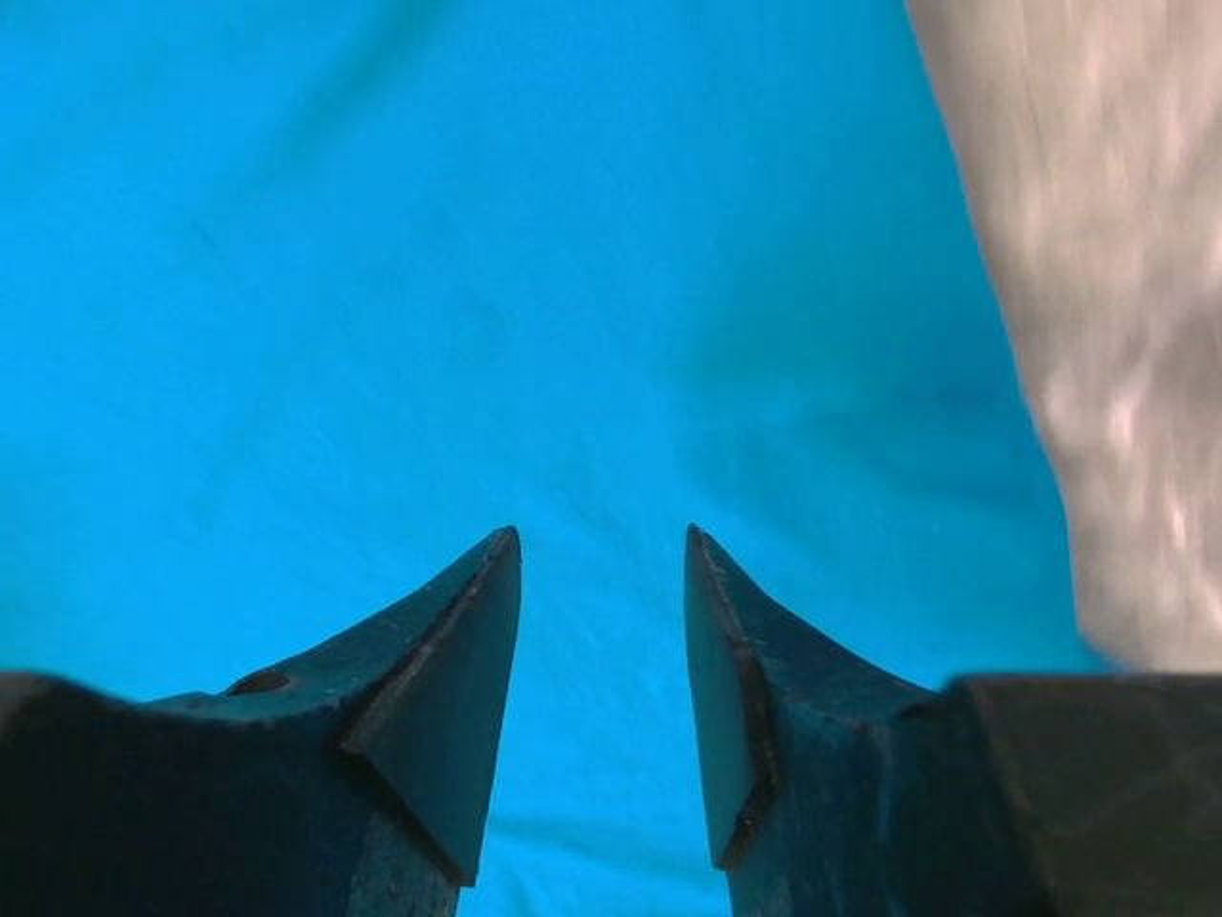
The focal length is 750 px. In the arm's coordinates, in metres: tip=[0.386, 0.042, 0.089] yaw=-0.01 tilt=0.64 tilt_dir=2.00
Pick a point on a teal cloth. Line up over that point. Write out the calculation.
Teal cloth: pixel (379, 281)
Going straight down, the gripper lands at: (690, 442)
Offset right in the picture ≈ -0.098 m
Offset up in the picture ≈ 0.043 m
Picture right, in the arm's axes = (cos(yaw), sin(yaw)) = (cos(-0.01), sin(-0.01)) = (1.000, -0.010)
Picture up, in the arm's axes = (-sin(yaw), cos(yaw)) = (0.010, 1.000)
Move = offset right * picture right + offset up * picture up = -0.098 * (1.000, -0.010) + 0.043 * (0.010, 1.000) = (-0.098, 0.044) m
New position = tip + move = (0.386, 0.042) + (-0.098, 0.044) = (0.288, 0.086) m
Length of the move = sqrt((-0.098)^2 + 0.044^2) = 0.107 m
Lined up before the move (within 0.02 m)? 0.107 >= 0.02, so no
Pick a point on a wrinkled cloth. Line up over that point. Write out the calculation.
Wrinkled cloth: pixel (1079, 104)
Going straight down, the gripper lands at: (690, 442)
Offset right in the picture ≈ 0.087 m
Offset up in the picture ≈ 0.087 m
Picture right, in the arm's axes = (cos(yaw), sin(yaw)) = (cos(-0.01), sin(-0.01)) = (1.000, -0.010)
Picture up, in the arm's axes = (-sin(yaw), cos(yaw)) = (0.010, 1.000)
Move = offset right * picture right + offset up * picture up = 0.087 * (1.000, -0.010) + 0.087 * (0.010, 1.000) = (0.088, 0.086) m
New position = tip + move = (0.386, 0.042) + (0.088, 0.086) = (0.474, 0.128) m
Length of the move = sqrt(0.088^2 + 0.086^2) = 0.123 m
Lined up before the move (within 0.02 m)? 0.123 >= 0.02, so no
